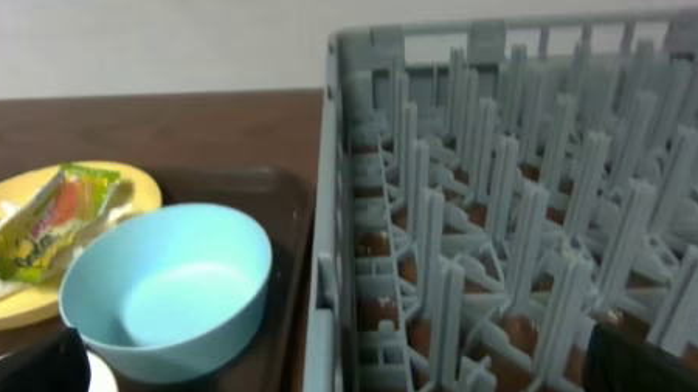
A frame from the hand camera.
How far must the arm move sideways so the gripper is aligned with the wrapper at (44,226)? Roughly is fine.
=> left by 20 cm
How far must the arm move sideways so the gripper is aligned with the blue bowl at (169,290)? Roughly is fine.
=> left by 10 cm
How far is it, along the gripper's heading, from the fingertips to the wrapper at (44,226)? Roughly is fine.
=> 24 cm
how far is the blue bowl at (169,290) in front of gripper along the direction its pointing
Roughly is fine.
=> 20 cm
